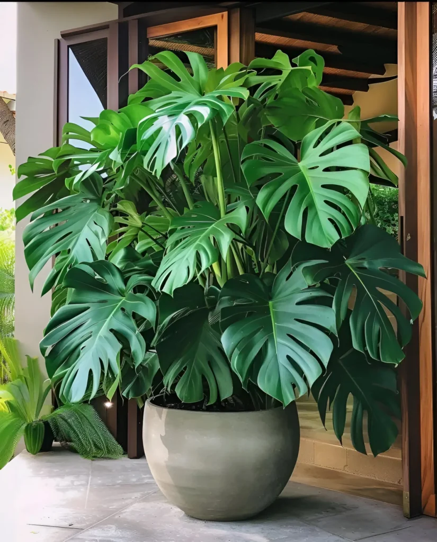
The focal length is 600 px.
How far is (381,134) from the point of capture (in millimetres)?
2256

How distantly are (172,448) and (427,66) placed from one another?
1.66m

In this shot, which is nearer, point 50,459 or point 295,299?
point 295,299

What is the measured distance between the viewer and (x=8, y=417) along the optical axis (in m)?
3.00

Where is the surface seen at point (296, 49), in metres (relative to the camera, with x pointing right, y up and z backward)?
(0.39, 1.10, -2.98)

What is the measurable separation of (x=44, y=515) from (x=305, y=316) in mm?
1268

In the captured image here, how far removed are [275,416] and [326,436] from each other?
74 centimetres

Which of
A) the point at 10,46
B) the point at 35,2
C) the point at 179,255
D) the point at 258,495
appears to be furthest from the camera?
the point at 10,46

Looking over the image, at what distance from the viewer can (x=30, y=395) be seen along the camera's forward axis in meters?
3.10

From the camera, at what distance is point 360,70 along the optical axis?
259 cm

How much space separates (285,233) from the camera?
6.76 feet

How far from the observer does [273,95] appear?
83.4 inches

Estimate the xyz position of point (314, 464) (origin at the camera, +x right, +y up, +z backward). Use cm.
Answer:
(44, -88, -273)

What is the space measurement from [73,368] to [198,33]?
1974mm

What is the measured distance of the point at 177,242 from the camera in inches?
79.1

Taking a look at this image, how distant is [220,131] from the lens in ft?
7.34

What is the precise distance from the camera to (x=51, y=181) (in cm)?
235

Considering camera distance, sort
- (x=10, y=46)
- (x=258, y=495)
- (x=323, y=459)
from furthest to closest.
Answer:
(x=10, y=46) > (x=323, y=459) > (x=258, y=495)

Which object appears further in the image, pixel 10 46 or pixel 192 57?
pixel 10 46

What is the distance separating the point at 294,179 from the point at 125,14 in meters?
2.15

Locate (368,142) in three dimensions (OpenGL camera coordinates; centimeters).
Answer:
(62, 53, -249)

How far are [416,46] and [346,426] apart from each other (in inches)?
62.0

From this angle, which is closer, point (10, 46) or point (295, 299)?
point (295, 299)
